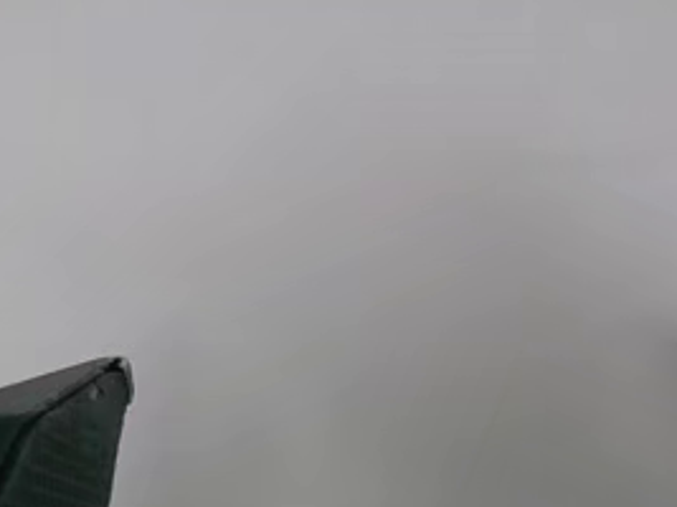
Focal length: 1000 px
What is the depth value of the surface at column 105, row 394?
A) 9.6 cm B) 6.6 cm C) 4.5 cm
A
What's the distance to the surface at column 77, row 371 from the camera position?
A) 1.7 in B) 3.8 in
B
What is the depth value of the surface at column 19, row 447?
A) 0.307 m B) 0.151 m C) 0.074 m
C
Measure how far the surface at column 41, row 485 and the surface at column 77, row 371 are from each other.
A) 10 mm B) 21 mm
B
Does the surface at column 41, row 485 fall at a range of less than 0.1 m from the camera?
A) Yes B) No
A
